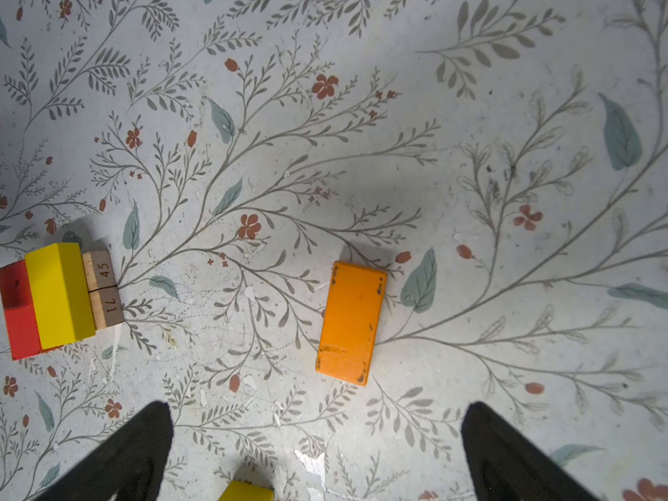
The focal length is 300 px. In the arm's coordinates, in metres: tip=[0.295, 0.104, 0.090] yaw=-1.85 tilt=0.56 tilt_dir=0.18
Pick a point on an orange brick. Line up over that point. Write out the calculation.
Orange brick: pixel (351, 322)
Spot straight below the gripper: (348, 352)
Offset right in the image ≈ 0.002 m
Offset up in the image ≈ 0.015 m
Image right, in the arm's axes = (cos(yaw), sin(yaw)) = (cos(-1.85), sin(-1.85)) = (-0.276, -0.961)
Image up, in the arm's axes = (-sin(yaw), cos(yaw)) = (0.961, -0.276)
Move = offset right × image right + offset up × image up = 0.002 × (-0.276, -0.961) + 0.015 × (0.961, -0.276) = (0.014, -0.006) m
Goal = tip + move = (0.295, 0.104) + (0.014, -0.006) = (0.309, 0.098) m
Distance to move = √(0.014² + (-0.006)²) = 0.015 m
Already lined up (within 0.02 m)? 0.015 < 0.02, so yes
